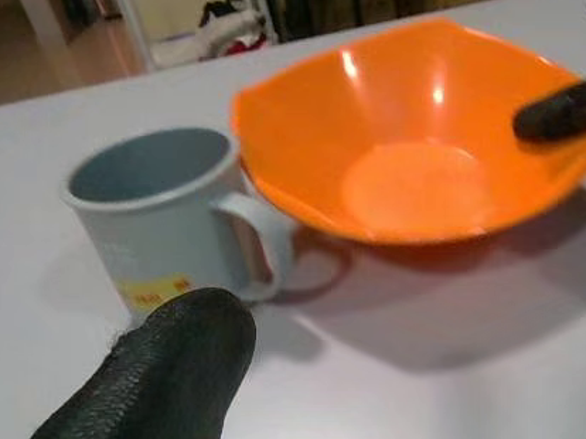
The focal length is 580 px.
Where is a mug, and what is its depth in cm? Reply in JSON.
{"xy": [157, 200], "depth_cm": 24.5}
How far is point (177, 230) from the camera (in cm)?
25.6
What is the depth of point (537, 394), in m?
0.24
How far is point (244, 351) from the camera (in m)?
0.10
